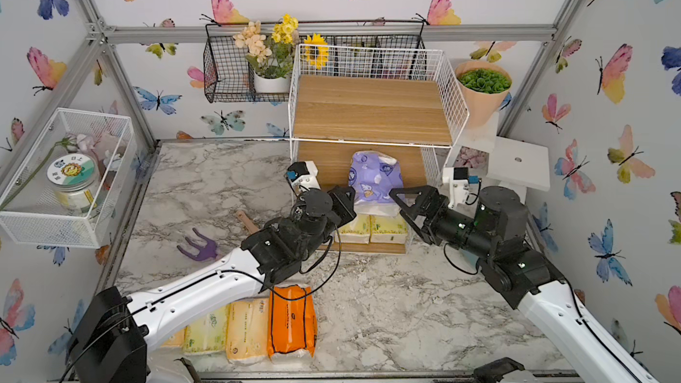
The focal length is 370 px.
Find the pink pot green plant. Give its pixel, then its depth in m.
(486, 89), 0.851 m
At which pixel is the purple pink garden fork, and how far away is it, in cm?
(204, 253), 97.1 cm
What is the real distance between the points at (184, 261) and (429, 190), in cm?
65.9
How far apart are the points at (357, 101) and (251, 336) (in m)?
0.55
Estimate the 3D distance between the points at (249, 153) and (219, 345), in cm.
61.2
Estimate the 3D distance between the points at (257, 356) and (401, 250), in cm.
44.6
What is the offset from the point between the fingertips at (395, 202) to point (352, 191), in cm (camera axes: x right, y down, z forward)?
-8.1, -2.0, 2.6
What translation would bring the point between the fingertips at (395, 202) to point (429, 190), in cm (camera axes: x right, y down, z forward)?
3.8, -2.6, -8.8
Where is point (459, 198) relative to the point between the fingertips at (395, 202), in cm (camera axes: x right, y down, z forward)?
10.5, -1.1, -5.2
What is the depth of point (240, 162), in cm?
117.6
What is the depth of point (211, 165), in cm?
117.1
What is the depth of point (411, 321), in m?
0.86
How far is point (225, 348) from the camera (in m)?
0.79
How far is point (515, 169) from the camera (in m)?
0.95
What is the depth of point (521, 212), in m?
0.53
